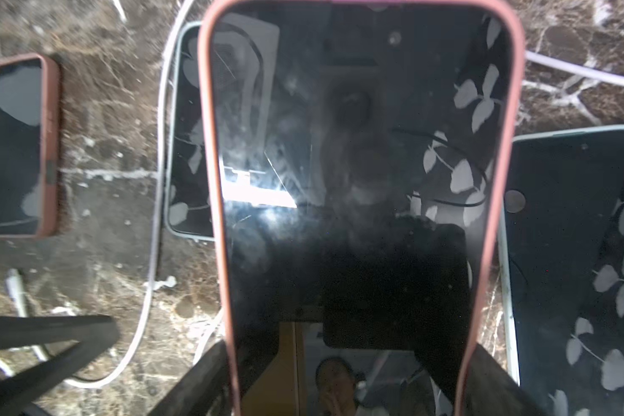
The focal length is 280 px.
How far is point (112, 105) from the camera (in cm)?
24.5
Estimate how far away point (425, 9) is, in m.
0.065
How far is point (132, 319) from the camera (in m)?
0.231
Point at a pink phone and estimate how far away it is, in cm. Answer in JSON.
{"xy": [376, 55], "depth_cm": 6.7}
